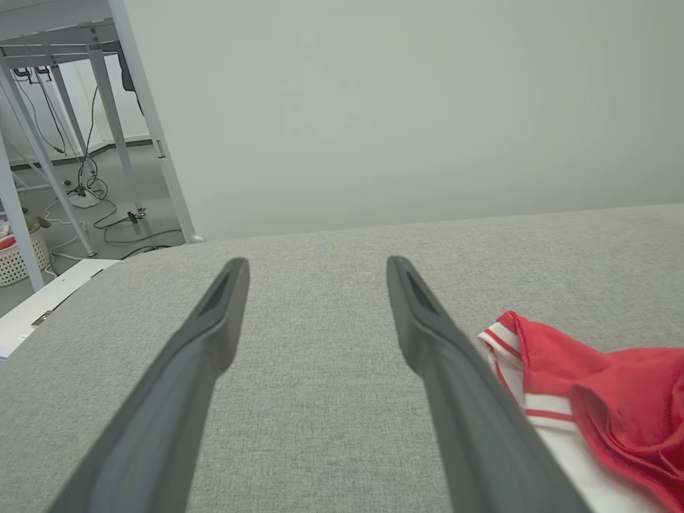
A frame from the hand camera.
In the depth comparison of the laundry basket @ (x=1, y=248) and the garment @ (x=632, y=406), the closer one is the garment.
The surface at (x=151, y=332) appears at a camera distance of 31.8 centimetres.
The depth of the surface at (x=78, y=258) minus the depth of the surface at (x=361, y=219) comes out to 54.0 centimetres.
From the lens, the surface at (x=45, y=237) is about 140.8 centimetres away.
The distance between the lens and the surface at (x=117, y=192) is 185.9 centimetres.
The surface at (x=395, y=83) appears at a camera distance of 56.7 centimetres.
